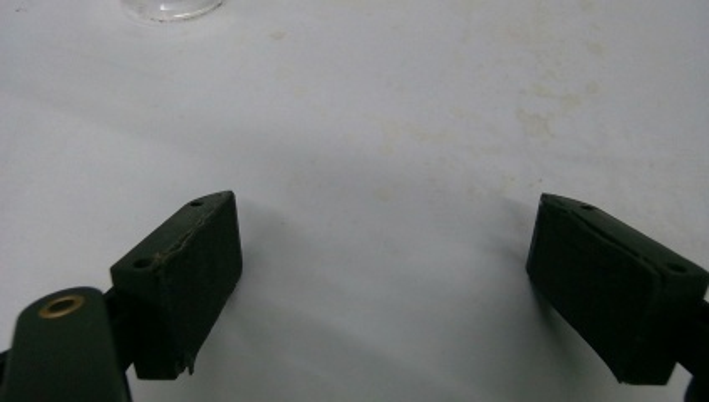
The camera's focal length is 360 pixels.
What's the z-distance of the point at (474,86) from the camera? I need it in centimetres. 13.5 centimetres.
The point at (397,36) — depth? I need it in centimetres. 14.7 centimetres.
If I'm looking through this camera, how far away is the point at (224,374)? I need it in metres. 0.090 metres.
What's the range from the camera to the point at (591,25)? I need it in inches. 6.0 inches.
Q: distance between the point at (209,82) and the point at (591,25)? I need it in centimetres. 15.7 centimetres.
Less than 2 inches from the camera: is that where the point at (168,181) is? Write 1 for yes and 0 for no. 0
